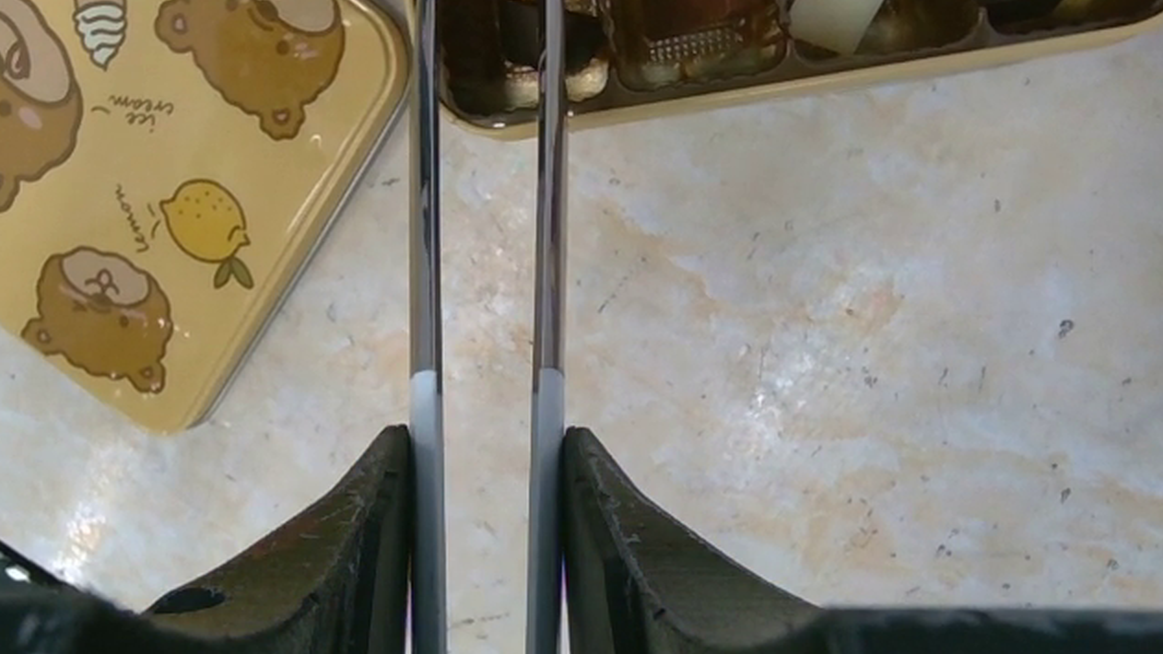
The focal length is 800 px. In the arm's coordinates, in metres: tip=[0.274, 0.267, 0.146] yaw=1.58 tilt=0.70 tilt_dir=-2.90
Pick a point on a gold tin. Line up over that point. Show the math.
Gold tin: at (120, 81)
Going straight down, the gripper lands at: (572, 322)
Error right in the picture ~ -0.155 m
Error up in the picture ~ 0.080 m
Picture right, in the arm's axes = (cos(yaw), sin(yaw)) = (cos(1.58), sin(1.58)) = (-0.009, 1.000)
Picture up, in the arm's axes = (-sin(yaw), cos(yaw)) = (-1.000, -0.009)
Move = error right * picture right + error up * picture up = -0.155 * (-0.009, 1.000) + 0.080 * (-1.000, -0.009) = (-0.079, -0.156) m
New position = tip + move = (0.274, 0.267) + (-0.079, -0.156) = (0.195, 0.111) m
Distance to move = sqrt((-0.079)**2 + (-0.156)**2) = 0.175 m
Lined up before moving (within 0.02 m)? 0.175 >= 0.02, so no
